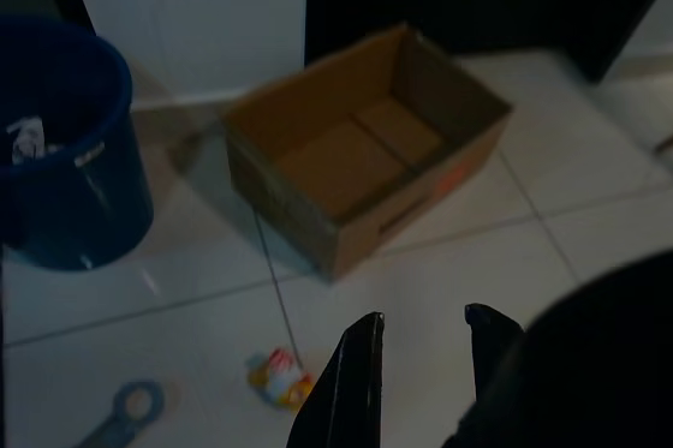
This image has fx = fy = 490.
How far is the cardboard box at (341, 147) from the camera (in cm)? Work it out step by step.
Actual size ≈ 48.0 cm
Edge pixels: (260, 211), (452, 63)
Size in pixels = sqrt((452 - 260)^2 + (211 - 63)^2) = 242 px
Depth = focal length * actual size / size in pixels = 490 * 48.0 / 242 = 97.2 cm
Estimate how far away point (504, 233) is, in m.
0.996
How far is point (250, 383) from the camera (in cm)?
76.7
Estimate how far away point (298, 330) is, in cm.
82.6
